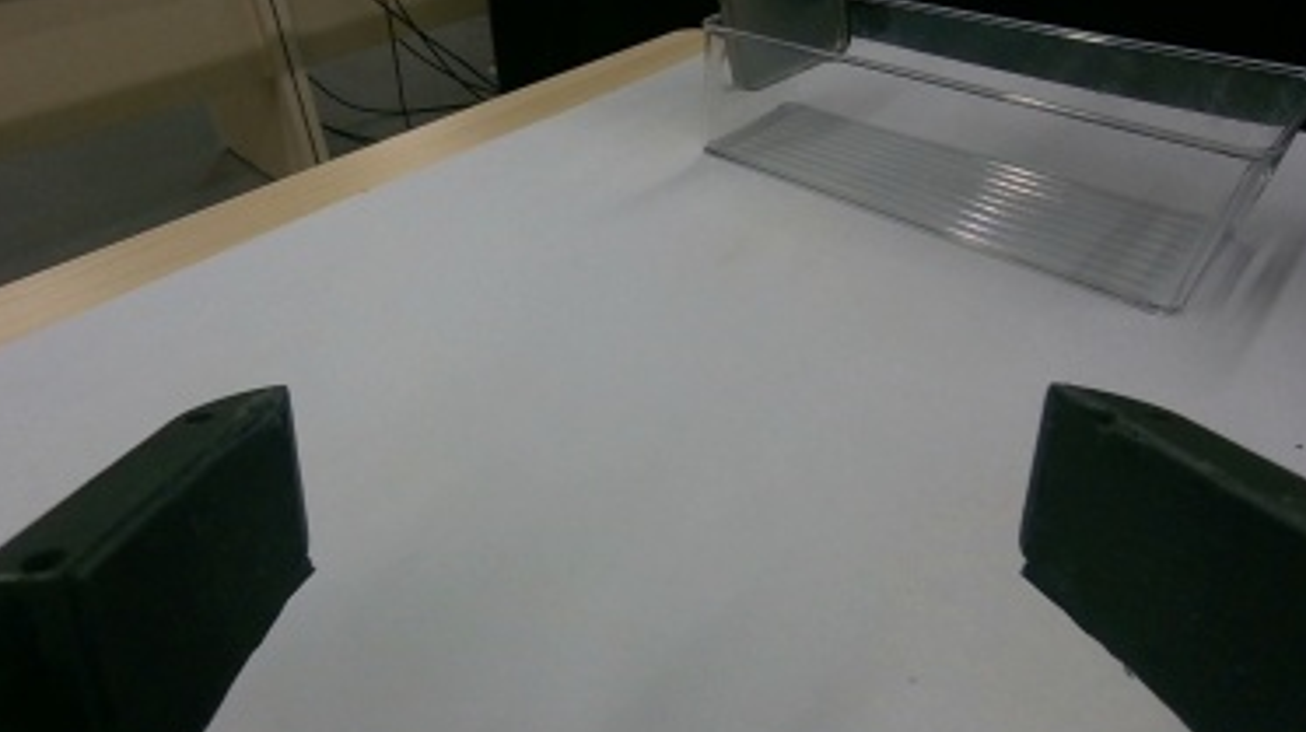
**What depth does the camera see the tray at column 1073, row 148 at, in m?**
0.337 m

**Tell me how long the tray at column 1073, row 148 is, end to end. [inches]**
10.0 in

